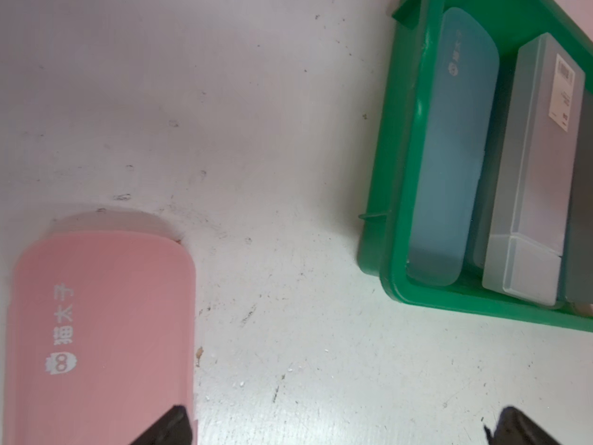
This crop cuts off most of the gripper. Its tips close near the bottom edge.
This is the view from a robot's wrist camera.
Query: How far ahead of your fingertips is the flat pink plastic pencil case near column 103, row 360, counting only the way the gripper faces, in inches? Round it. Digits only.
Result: 2
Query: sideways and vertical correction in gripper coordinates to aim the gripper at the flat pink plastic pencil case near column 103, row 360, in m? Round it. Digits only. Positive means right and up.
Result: (-0.12, -0.03)
